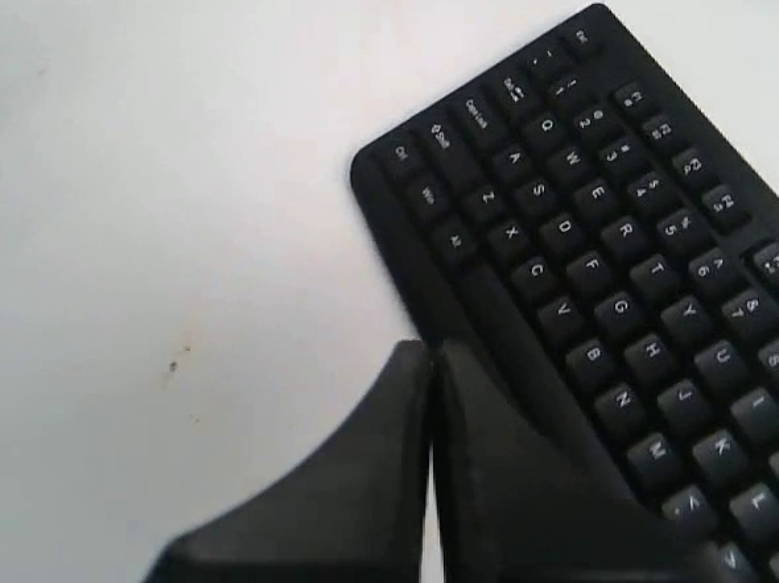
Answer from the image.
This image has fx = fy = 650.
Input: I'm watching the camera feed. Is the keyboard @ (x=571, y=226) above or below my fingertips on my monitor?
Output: above
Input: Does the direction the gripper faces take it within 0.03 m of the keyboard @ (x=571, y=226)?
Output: no
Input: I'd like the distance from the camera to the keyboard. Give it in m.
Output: 0.261 m
